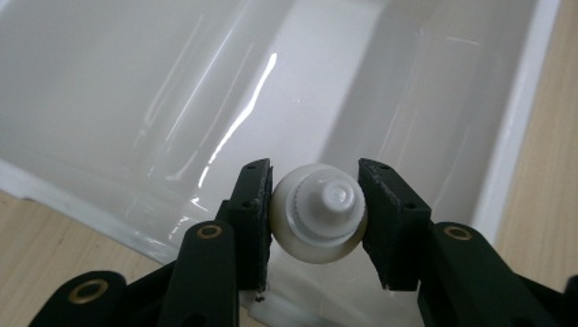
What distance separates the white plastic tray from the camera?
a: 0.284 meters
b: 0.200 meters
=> b
